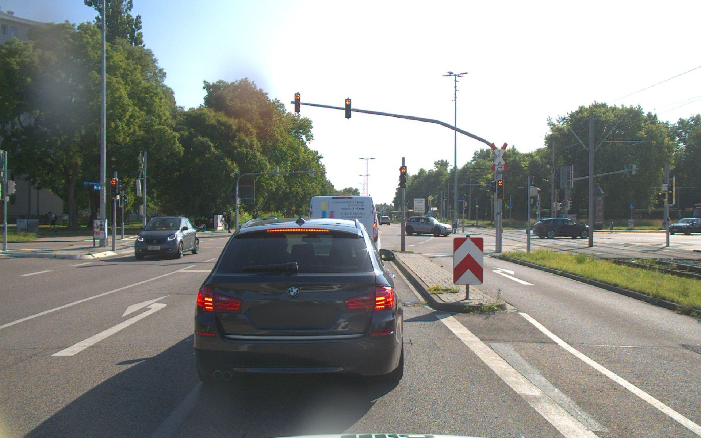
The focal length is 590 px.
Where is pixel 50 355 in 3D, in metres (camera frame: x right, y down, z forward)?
(-3.47, 1.51, 6.68)

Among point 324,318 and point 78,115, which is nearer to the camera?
point 324,318

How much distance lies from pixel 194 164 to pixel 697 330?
201 ft

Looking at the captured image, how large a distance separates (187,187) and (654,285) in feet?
164

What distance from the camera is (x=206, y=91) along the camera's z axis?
222 ft

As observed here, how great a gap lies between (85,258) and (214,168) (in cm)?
3297

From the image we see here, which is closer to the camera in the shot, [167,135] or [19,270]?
[19,270]

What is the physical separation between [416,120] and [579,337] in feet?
65.8

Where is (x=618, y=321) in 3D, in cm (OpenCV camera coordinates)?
(394, 152, 887)

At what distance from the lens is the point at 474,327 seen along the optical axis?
807 centimetres

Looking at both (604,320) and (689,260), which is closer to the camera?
(604,320)

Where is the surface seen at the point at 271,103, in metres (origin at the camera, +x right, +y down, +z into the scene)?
(-9.78, -12.29, 68.08)

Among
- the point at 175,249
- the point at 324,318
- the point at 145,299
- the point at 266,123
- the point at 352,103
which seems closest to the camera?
the point at 324,318

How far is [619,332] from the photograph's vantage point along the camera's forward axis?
8163 millimetres

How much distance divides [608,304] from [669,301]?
1.38 m

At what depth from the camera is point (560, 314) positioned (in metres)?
9.30

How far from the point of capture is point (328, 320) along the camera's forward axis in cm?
454

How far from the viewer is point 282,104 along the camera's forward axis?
226 ft

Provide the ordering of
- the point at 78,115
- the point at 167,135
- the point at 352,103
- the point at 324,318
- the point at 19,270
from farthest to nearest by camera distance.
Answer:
the point at 167,135, the point at 78,115, the point at 352,103, the point at 19,270, the point at 324,318

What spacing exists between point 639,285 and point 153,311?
384 inches

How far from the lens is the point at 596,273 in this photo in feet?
48.5

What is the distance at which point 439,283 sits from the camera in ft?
40.2

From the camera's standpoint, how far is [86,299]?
11.1 m
